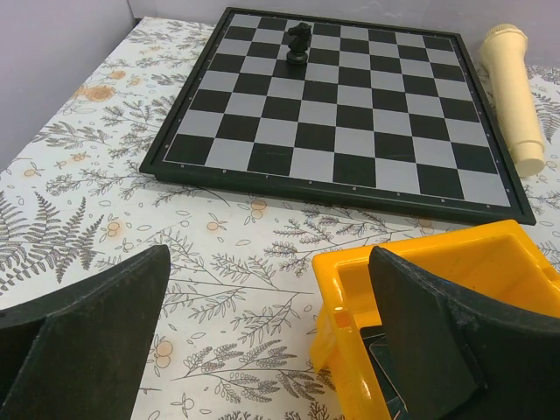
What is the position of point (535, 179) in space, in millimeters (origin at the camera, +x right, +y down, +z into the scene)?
(246, -31, 318)

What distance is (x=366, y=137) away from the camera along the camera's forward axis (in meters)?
0.313

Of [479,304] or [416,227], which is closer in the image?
[479,304]

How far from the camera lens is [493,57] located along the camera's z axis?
40.0 centimetres

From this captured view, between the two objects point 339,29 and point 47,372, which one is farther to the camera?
point 339,29

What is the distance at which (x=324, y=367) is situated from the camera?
0.672ft

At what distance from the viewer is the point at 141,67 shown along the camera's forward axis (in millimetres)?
409

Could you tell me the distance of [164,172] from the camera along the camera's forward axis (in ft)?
0.930

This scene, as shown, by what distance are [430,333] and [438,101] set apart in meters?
0.326

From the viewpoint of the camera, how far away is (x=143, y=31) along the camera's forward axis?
0.464 meters

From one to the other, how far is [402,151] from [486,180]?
2.88 inches

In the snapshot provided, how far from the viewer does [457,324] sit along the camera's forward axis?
0.262ft

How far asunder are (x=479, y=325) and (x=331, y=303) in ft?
0.289

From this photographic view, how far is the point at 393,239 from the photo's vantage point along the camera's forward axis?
0.893 feet

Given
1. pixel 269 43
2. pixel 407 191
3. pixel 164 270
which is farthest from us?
pixel 269 43

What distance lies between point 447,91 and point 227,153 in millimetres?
251

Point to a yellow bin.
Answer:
[420,262]

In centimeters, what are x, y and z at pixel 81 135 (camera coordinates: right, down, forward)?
(-18.9, -7.7, 33.5)
